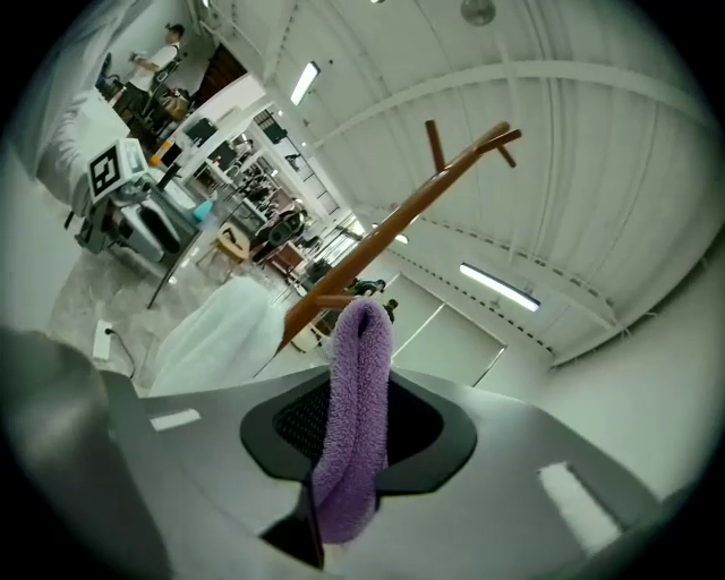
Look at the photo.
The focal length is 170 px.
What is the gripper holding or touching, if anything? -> The gripper is holding a folded purple fuzzy cloth.
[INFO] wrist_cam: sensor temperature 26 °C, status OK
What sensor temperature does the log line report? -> The log line reports a sensor temperature of 26 °C.
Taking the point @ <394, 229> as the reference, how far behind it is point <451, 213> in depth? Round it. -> 1.9 meters.
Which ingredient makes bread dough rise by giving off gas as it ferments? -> Yeast
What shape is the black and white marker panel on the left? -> Square
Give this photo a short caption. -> Gripper view of a bright workshop
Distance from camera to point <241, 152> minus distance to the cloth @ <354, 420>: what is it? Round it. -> 2.8 meters.
